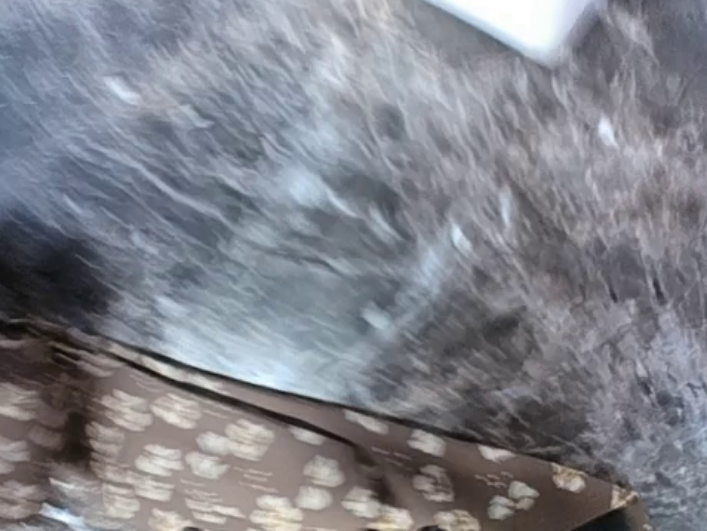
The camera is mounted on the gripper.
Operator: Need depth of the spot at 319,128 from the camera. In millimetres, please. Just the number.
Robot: 125
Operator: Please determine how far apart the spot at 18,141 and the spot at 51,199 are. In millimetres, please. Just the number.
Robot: 31
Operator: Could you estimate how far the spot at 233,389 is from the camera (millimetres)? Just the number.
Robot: 135
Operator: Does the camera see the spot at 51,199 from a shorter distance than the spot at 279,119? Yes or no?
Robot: No.
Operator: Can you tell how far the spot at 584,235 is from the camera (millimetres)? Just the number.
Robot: 110
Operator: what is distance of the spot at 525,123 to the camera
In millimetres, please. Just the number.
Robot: 112
